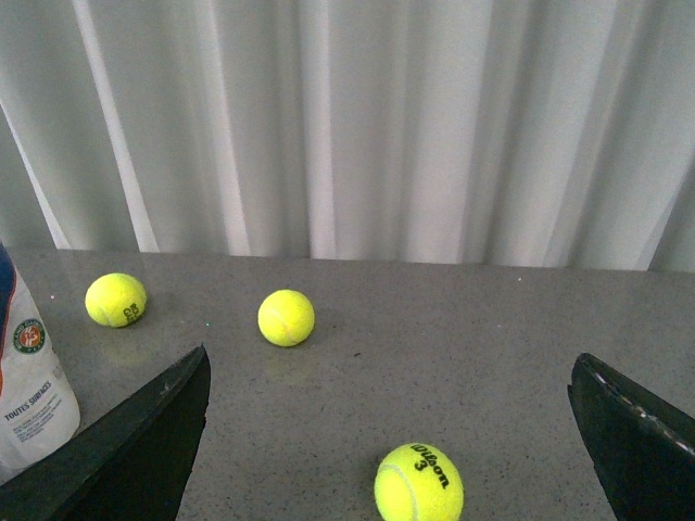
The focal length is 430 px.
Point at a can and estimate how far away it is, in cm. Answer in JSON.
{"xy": [27, 380], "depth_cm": 34.9}
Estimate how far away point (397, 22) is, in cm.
54.8
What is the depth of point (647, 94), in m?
0.578
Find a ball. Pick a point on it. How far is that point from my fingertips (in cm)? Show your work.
Where the fingertips would meet: pixel (381, 362), depth ≈ 10.0 cm
Ball: pixel (418, 482), depth ≈ 30.5 cm
Forward = object depth - fingertip depth = 30.5 - 10.0 = 20.5 cm
Right of the fingertips ≈ 4.2 cm
Down from the fingertips ≈ 13.2 cm
Straight-line distance = √(forward² + right² + down²) = √(20.5² + 4.2² + 13.2²) = 24.7 cm
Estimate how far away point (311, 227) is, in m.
0.701
